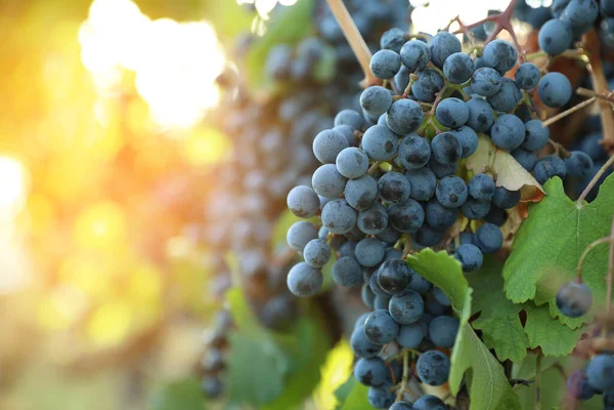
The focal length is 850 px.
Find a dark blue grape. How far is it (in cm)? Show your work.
Pixel: (574, 299)
Edges: (557, 294), (591, 303)
Size in the image = √((591 − 557)² + (303 − 294)²) = 35 px
True size ≈ 1.3 cm
Depth = focal length × true size ÷ size in the image = 850 × 1.3 ÷ 35 = 31.6 cm
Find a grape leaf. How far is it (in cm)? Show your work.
Pixel: (467, 338)
Edges: (428, 248), (495, 408)
Size in the image = √((495 − 428)² + (408 − 248)²) = 173 px
True size ≈ 6.8 cm
Depth = focal length × true size ÷ size in the image = 850 × 6.8 ÷ 173 = 33.4 cm
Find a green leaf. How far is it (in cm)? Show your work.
Pixel: (497, 313)
Edges: (484, 259), (515, 362)
Size in the image = √((515 − 484)² + (362 − 259)²) = 108 px
True size ≈ 4.5 cm
Depth = focal length × true size ÷ size in the image = 850 × 4.5 ÷ 108 = 35.4 cm
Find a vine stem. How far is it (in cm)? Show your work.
Pixel: (568, 112)
Edges: (541, 124), (596, 97)
Size in the image = √((596 − 541)² + (124 − 97)²) = 61 px
True size ≈ 2.6 cm
Depth = focal length × true size ÷ size in the image = 850 × 2.6 ÷ 61 = 36.2 cm
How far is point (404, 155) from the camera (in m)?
0.336
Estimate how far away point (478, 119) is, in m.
0.350
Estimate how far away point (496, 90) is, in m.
0.344
